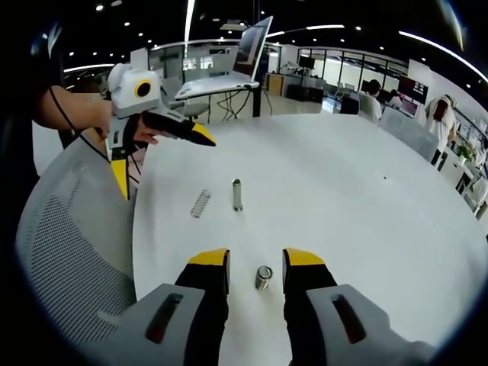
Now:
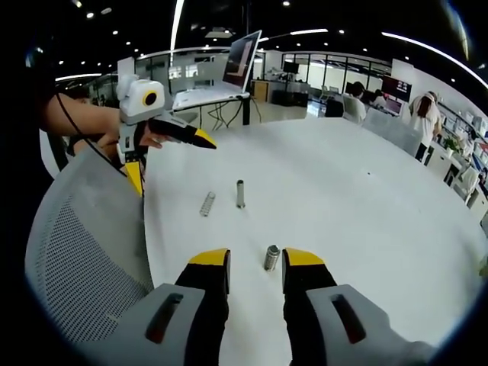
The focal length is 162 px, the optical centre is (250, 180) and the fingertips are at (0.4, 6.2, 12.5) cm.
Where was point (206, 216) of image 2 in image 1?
[197, 217]
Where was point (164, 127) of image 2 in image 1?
[159, 121]
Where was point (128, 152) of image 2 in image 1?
[116, 149]
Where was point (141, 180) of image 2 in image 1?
[128, 178]
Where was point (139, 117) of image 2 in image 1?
[131, 109]
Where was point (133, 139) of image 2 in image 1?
[123, 133]
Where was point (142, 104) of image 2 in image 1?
[134, 96]
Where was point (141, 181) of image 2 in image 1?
[128, 179]
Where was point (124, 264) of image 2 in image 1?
[115, 260]
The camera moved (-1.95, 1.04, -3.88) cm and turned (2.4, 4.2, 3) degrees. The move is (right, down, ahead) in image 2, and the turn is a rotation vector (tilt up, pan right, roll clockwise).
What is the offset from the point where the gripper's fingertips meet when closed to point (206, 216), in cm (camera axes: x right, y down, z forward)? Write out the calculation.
In image 1: (197, 217)
Lens distortion: small
With the camera's turn undone = (197, 217) rotated by (-2.4, -4.2, -3) degrees = (185, 228)
Parallax in x = 185 - 206 = -21 px
Pixels from centre = 185 - 250 = -65 px
Depth = (focal length × move right - pixels from centre × move ahead) / parallax = (162 × (-1.95) - (-65) × (-3.88)) / (-21) = (-315.9 - 252.2) / (-21) = -568.1 / (-21) = 27.1 cm
Right of the camera ≈ -7.7 cm
Down from the camera ≈ 6.2 cm
From the fingertips = (right, down, depth) - fingertips = (-7.7, 6.2, 27.1) - (0.4, 6.2, 12.5) = (-8.1, 0.0, 14.6) cm
Would closing now pinch that exact spot? no
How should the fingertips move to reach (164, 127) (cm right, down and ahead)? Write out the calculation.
In image 1: (159, 121)
Lens distortion: too large to triangulate
Estimated depth ≈ 25.2 cm
Right of the camera ≈ -15.6 cm
Down from the camera ≈ -9.6 cm
From the fingertips = (right, down, depth) - fingertips = (-15.6, -9.6, 25.2) - (0.4, 6.2, 12.5) = (-16.0, -15.8, 12.7) cm
Would closing now pinch that exact spot? no
